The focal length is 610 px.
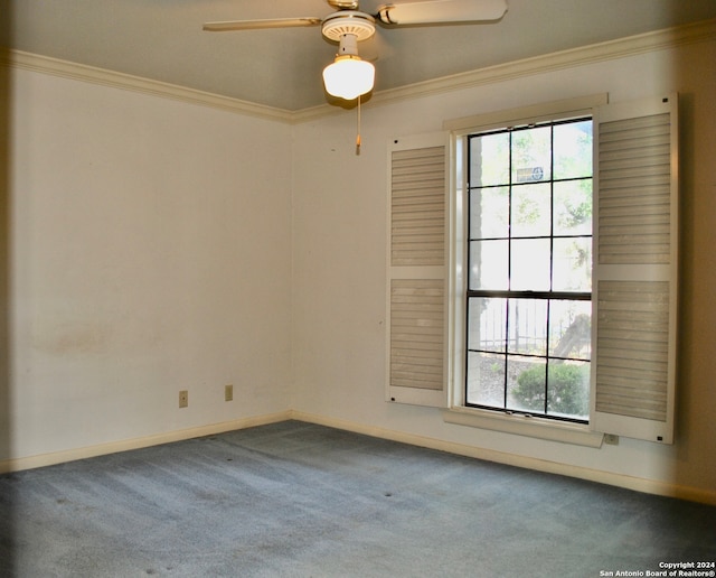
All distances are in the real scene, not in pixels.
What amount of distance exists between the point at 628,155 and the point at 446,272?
4.24 feet

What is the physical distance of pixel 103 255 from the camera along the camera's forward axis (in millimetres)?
3984

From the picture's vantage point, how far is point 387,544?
268 centimetres

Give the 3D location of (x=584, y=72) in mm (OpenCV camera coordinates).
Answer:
(1320, -1261, 3564)

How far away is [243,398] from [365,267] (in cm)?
140

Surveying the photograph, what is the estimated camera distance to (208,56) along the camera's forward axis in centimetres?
371

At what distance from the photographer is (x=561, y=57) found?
3609mm

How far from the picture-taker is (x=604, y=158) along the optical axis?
3357mm

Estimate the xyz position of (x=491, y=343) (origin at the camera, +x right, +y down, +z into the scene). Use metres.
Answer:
(0.87, 0.36, 4.00)

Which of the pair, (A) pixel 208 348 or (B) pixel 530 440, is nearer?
(B) pixel 530 440

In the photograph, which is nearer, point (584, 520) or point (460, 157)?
point (584, 520)

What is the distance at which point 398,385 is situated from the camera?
14.0ft

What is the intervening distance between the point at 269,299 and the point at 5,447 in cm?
210

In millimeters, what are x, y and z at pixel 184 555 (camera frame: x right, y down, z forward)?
(-732, 1118, 2574)

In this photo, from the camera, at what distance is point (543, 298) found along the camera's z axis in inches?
148

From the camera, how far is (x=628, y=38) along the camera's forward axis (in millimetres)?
3348

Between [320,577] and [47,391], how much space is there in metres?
2.28

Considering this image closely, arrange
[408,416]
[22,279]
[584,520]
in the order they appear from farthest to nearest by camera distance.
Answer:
[408,416] > [22,279] > [584,520]

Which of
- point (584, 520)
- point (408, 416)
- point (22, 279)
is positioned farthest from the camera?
point (408, 416)

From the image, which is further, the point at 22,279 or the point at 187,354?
the point at 187,354

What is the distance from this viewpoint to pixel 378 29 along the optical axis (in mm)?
3250

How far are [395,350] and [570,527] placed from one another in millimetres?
1726

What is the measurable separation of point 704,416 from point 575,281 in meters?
0.99
